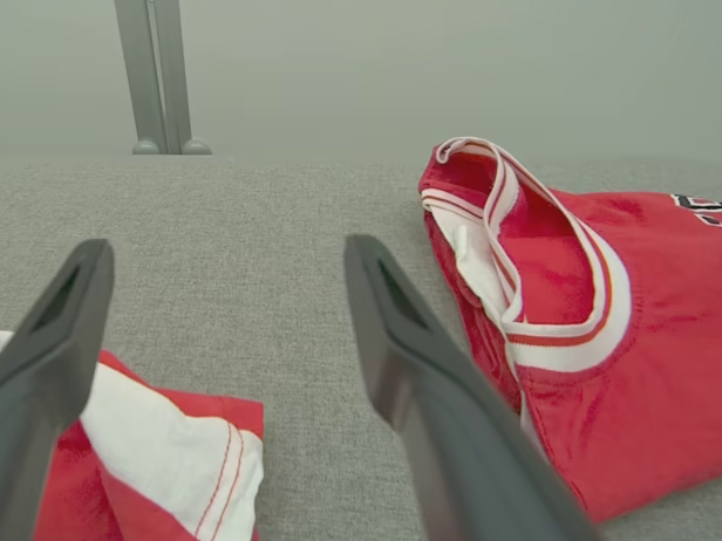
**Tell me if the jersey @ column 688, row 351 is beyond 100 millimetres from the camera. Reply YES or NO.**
YES

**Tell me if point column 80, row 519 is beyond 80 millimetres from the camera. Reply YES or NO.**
YES

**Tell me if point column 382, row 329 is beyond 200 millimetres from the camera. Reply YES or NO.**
NO

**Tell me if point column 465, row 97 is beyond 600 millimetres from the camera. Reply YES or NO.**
YES

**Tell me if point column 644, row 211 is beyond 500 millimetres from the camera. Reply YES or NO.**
NO

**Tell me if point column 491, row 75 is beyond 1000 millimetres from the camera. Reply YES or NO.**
NO

